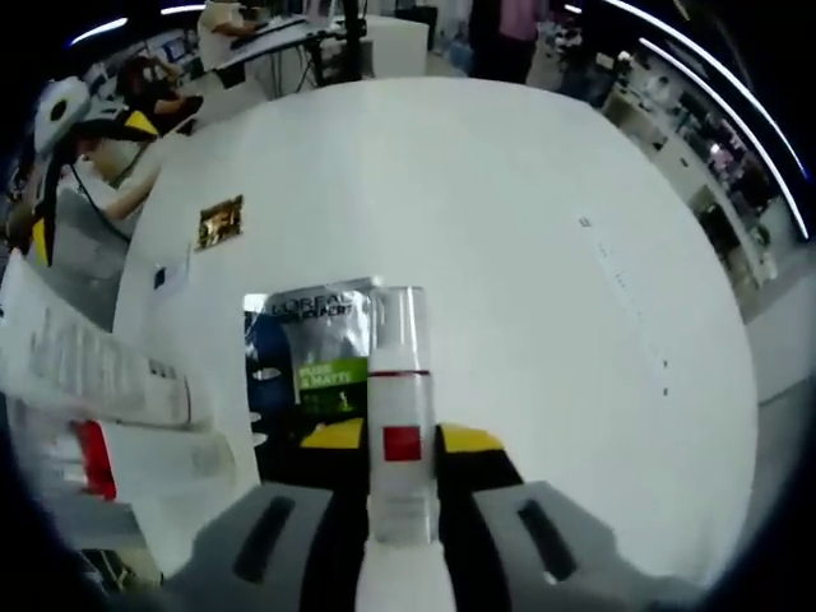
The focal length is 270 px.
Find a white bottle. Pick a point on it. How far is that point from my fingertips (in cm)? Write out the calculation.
Where the fingertips would meet: pixel (428, 414), depth ≈ 12.8 cm
White bottle: pixel (398, 383), depth ≈ 10.7 cm
Ahead = object depth - fingertip depth = 10.7 - 12.8 = -2.1 cm
Right of the fingertips ≈ -1.4 cm
Down from the fingertips ≈ -2.3 cm
Straight-line distance = √(ahead² + right² + down²) = √((-2.1)² + (-1.4)² + (-2.3)²) = 3.4 cm
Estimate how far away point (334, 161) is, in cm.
27.9
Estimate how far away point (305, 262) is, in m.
0.219
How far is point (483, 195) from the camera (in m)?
0.264
